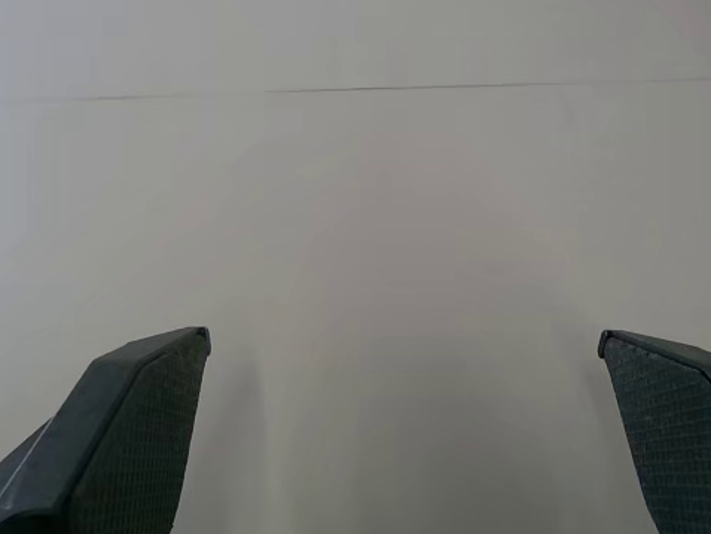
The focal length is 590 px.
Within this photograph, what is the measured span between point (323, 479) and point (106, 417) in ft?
0.181

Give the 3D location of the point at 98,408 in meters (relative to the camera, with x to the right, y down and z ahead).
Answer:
(-0.029, 0.016, 0.065)

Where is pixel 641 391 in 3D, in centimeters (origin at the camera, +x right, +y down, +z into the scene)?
(4.4, 1.9, 8.8)

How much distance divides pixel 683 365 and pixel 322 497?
65 mm

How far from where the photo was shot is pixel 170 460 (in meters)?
0.080

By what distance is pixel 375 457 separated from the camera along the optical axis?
111 mm

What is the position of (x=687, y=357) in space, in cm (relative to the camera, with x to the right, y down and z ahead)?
(4.5, 1.2, 7.9)

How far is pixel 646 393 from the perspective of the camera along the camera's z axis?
8.7 cm

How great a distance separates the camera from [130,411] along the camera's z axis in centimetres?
6.8

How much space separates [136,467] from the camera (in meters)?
0.068

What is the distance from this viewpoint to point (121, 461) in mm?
65

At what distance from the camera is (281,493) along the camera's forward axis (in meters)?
0.107

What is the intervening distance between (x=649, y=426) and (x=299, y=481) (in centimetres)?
6.1

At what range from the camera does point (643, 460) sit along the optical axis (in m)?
0.084

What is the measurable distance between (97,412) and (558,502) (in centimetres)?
7.7

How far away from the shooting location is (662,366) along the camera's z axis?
0.083 metres
